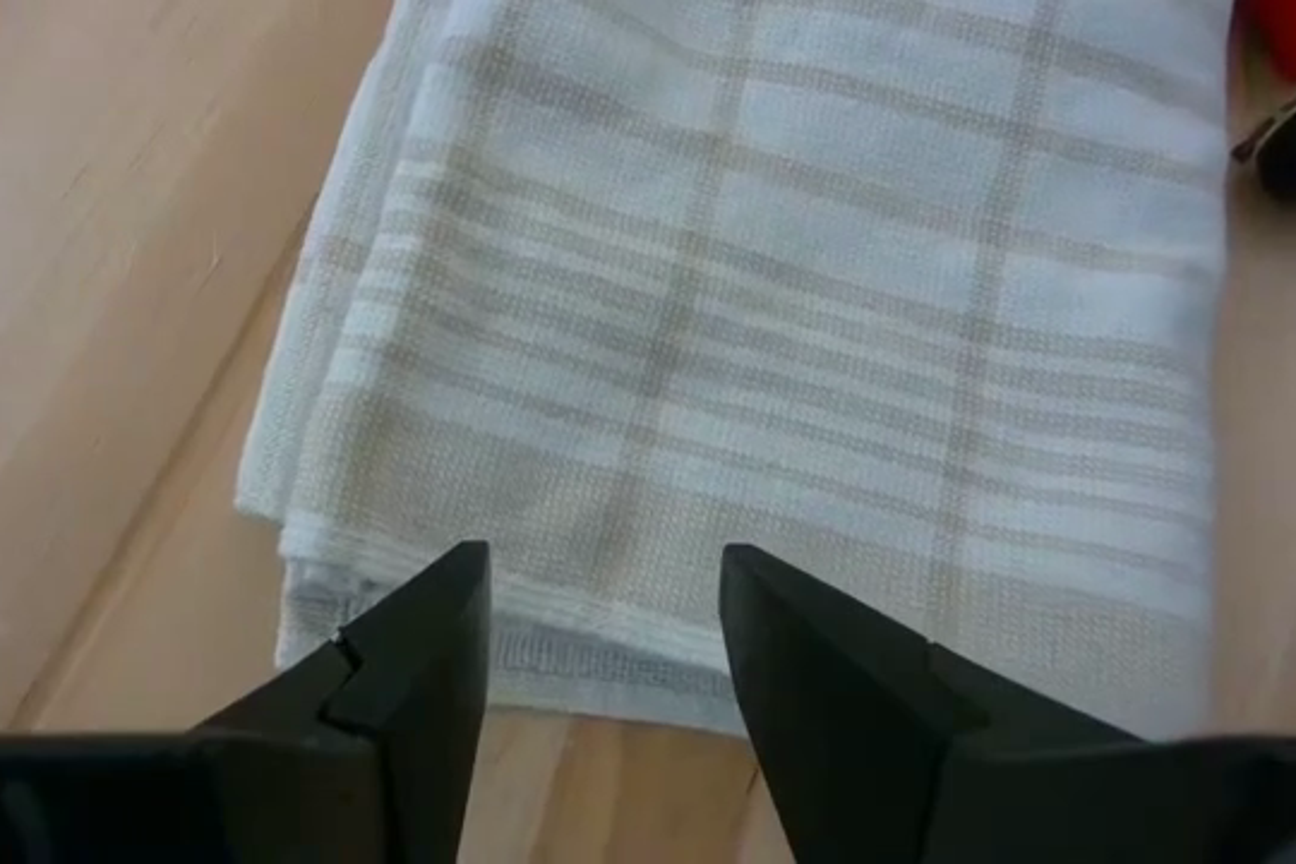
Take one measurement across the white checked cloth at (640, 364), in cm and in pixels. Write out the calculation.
Real span ≈ 18.6 cm
Opposite edges: (270, 363), (1209, 368)
Span in pixels = √((1209 − 270)² + (368 − 363)²) = 939 px
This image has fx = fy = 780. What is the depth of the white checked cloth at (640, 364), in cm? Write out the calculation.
Distance = focal length × real span / span in pixels = 780 × 18.6 / 939 = 15.5 cm
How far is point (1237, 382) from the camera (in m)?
0.175
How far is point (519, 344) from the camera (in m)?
0.149
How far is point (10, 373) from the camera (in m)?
0.173
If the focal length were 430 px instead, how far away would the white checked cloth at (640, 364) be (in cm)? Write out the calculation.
Distance = focal length × real span / span in pixels = 430 × 18.6 / 939 = 8.5 cm
